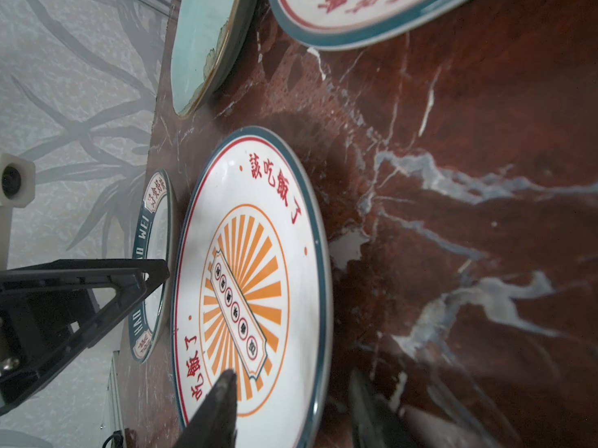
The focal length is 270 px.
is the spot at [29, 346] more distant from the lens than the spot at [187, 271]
No
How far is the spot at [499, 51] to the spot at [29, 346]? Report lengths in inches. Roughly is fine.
Roughly 9 inches
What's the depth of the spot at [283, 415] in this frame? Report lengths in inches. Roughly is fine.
Roughly 4 inches
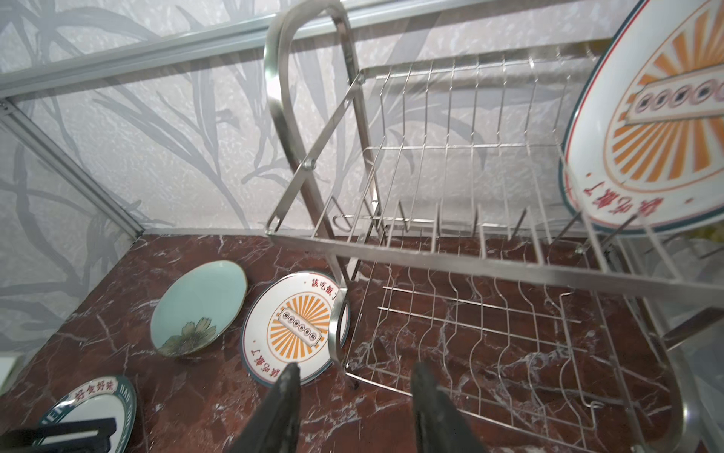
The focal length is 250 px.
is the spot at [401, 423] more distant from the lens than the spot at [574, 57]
Yes
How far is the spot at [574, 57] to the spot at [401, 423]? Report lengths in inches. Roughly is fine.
Roughly 17 inches
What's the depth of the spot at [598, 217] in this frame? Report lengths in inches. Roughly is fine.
Roughly 7 inches
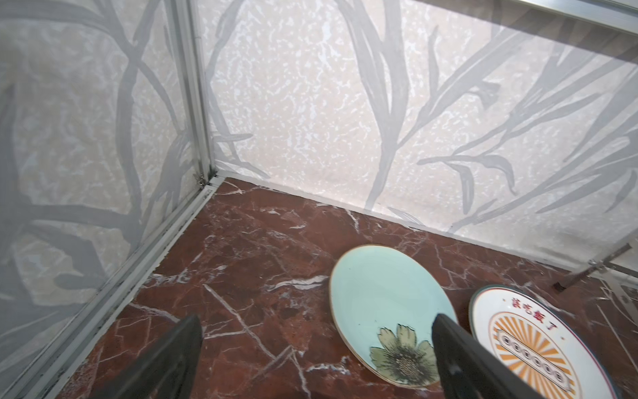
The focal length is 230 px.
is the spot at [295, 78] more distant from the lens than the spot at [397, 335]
Yes
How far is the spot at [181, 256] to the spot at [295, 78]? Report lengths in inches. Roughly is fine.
Roughly 13 inches
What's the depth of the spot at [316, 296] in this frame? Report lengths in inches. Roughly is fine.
Roughly 14 inches
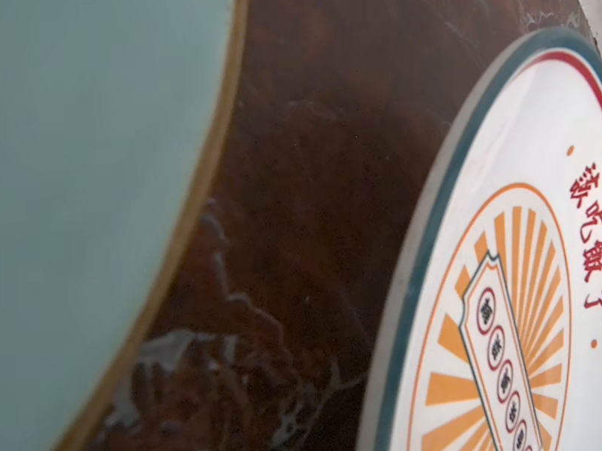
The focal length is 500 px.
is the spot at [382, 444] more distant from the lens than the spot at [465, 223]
No
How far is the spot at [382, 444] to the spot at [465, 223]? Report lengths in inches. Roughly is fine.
Roughly 3 inches
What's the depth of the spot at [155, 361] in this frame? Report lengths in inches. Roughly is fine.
Roughly 3 inches
